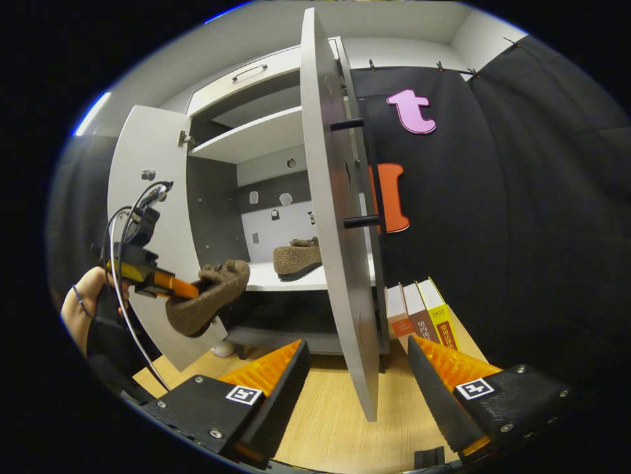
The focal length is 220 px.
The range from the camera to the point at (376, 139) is 30 inches.
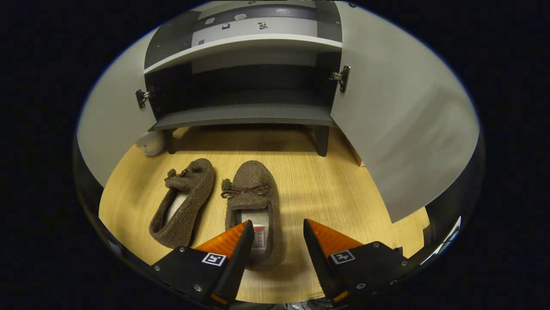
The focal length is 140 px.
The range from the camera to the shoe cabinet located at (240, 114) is 11 inches.
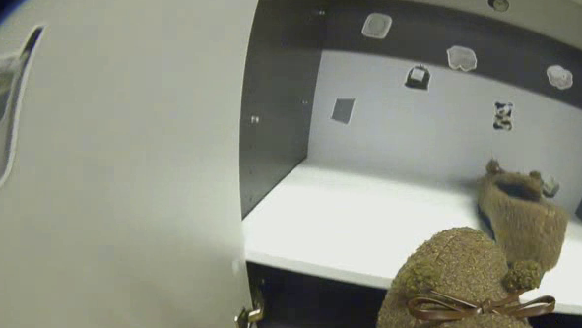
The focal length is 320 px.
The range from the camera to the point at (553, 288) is 10 inches.
